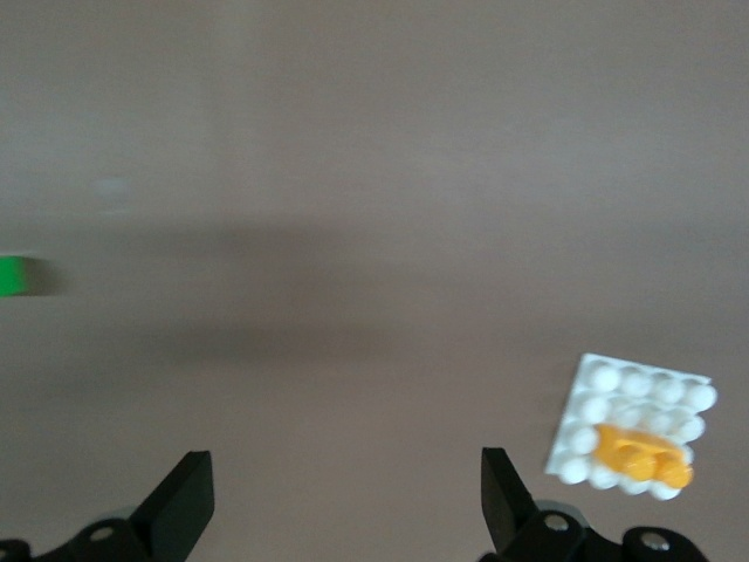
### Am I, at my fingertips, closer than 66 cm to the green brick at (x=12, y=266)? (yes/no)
Yes

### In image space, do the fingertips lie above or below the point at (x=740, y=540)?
Above

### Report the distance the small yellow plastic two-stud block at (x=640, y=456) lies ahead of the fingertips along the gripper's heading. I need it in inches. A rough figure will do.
~8 in

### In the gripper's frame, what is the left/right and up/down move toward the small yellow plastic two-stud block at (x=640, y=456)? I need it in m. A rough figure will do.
0.24 m to the right, then 0.10 m down

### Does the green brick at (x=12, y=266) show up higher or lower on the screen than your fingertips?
Higher

